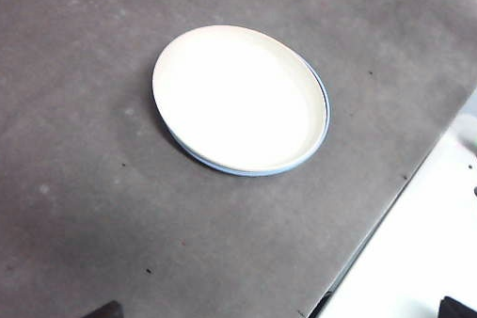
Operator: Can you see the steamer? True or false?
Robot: False.
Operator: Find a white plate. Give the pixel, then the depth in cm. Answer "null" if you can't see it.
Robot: 241,99, 52.1 centimeters
